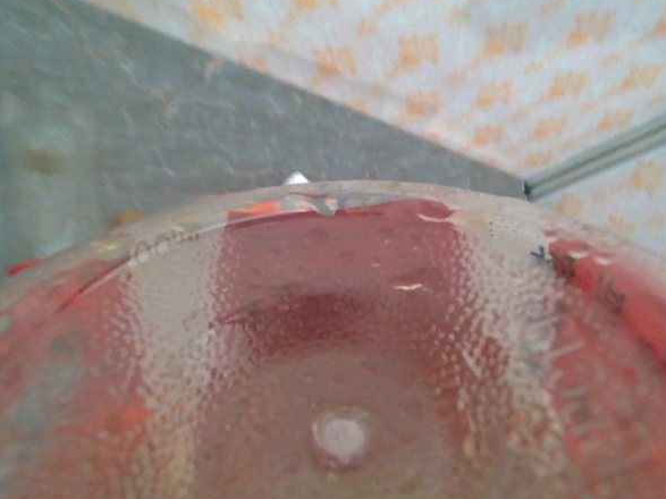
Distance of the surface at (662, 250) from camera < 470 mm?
no
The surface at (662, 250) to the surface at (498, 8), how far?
approx 450 mm
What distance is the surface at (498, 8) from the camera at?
Close to 455 mm.
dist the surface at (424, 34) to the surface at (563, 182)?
I get 442 mm.
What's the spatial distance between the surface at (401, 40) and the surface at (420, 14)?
My estimate is 35 mm.
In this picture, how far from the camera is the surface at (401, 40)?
Roughly 482 mm.
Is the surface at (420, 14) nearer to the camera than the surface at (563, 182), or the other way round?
The surface at (420, 14) is closer to the camera.
